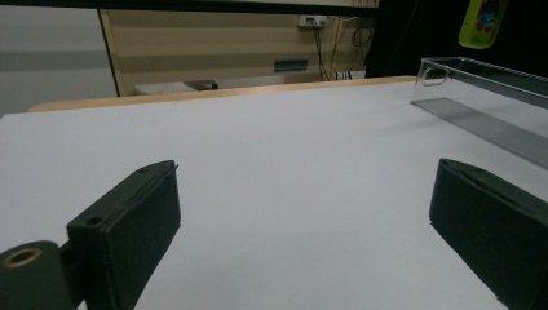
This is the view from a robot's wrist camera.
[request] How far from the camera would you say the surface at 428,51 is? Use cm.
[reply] 127.2 centimetres
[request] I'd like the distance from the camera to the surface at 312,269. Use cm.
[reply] 18.5 centimetres
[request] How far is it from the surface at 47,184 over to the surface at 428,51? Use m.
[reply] 1.456 metres
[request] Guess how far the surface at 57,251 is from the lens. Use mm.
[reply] 58 millimetres
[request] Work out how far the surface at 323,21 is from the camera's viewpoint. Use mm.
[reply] 1546 millimetres
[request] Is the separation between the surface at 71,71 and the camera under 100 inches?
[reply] yes
